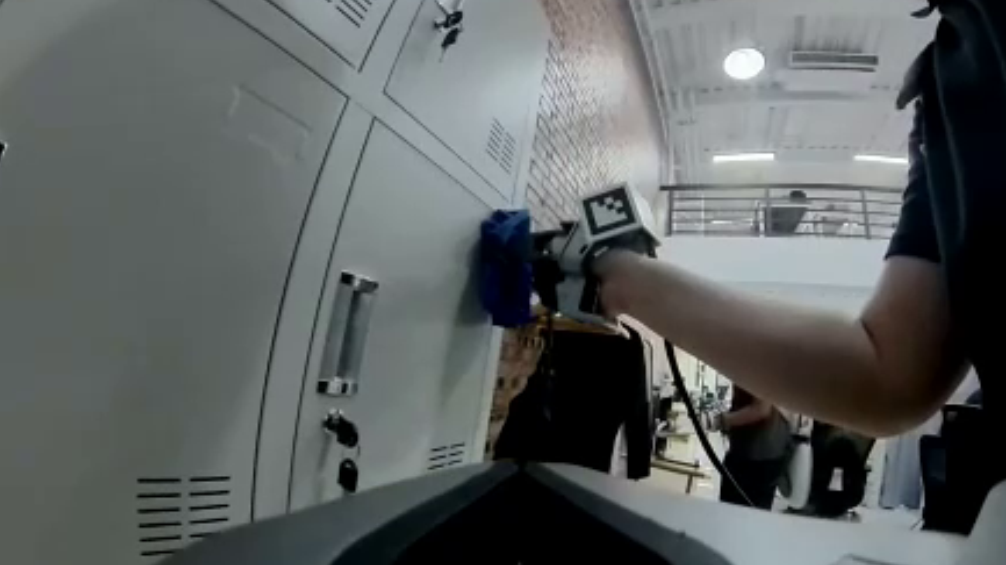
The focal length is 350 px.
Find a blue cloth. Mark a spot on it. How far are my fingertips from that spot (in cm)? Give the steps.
Where the fingertips would meet: pixel (543, 456), depth: about 11.0 cm
Blue cloth: pixel (505, 284), depth: about 46.9 cm
Ahead = object depth - fingertip depth = 46.9 - 11.0 = 35.9 cm
Right of the fingertips: about -2.6 cm
Down from the fingertips: about -6.8 cm
Total distance = sqrt(ahead^2 + right^2 + down^2) = sqrt(35.9^2 + (-2.6)^2 + (-6.8)^2) = 36.6 cm
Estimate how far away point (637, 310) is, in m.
0.376
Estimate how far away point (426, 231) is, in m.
0.368
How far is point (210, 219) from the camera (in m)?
0.184
